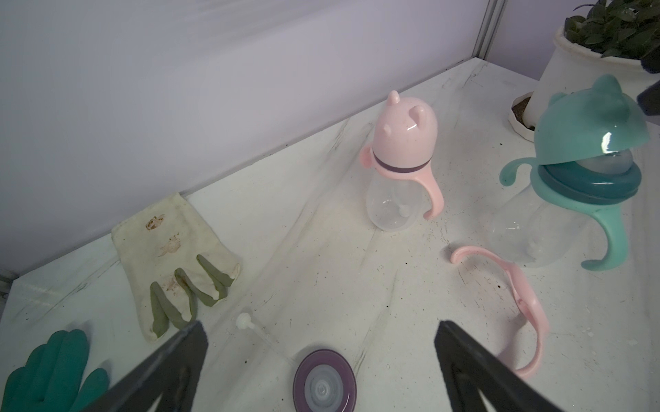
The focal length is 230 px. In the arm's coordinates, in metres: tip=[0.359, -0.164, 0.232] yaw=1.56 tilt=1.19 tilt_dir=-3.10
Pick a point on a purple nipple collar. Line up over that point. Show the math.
Purple nipple collar: at (325, 381)
Where the gripper would land: (349, 386)
Error right in the picture ≈ -0.024 m
Error up in the picture ≈ 0.003 m
Picture right, in the arm's axes = (cos(yaw), sin(yaw)) = (cos(1.56), sin(1.56)) = (0.011, 1.000)
Picture up, in the arm's axes = (-sin(yaw), cos(yaw)) = (-1.000, 0.011)
Move = error right * picture right + error up * picture up = -0.024 * (0.011, 1.000) + 0.003 * (-1.000, 0.011) = (-0.003, -0.024) m
New position = tip + move = (0.359, -0.164) + (-0.003, -0.024) = (0.356, -0.188) m
Length of the move = sqrt((-0.003)^2 + (-0.024)^2) = 0.024 m
Lined up before moving (within 0.02 m)? 0.024 >= 0.02, so no
